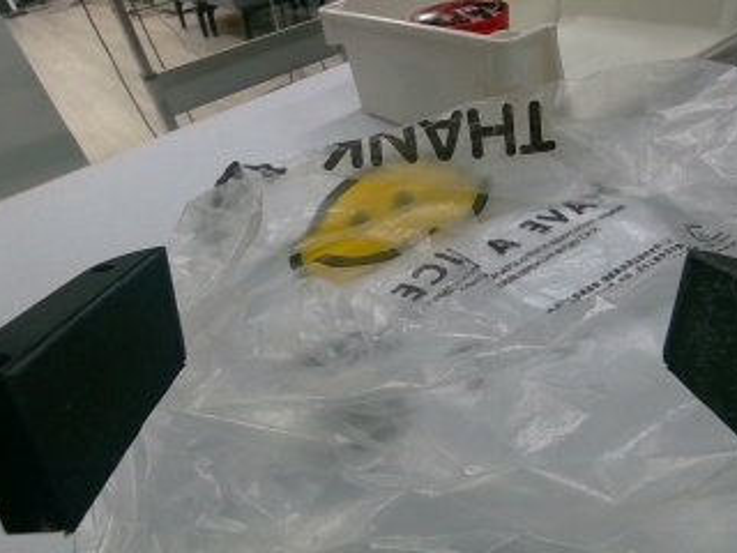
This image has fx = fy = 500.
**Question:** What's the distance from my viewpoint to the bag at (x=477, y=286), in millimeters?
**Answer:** 224

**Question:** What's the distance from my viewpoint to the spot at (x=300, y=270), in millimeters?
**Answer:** 258

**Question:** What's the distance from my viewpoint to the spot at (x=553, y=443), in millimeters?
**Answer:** 161

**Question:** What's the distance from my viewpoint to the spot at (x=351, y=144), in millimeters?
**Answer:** 263

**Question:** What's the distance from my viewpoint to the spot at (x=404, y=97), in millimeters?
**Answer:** 351

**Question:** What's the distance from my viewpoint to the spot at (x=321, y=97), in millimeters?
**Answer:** 462

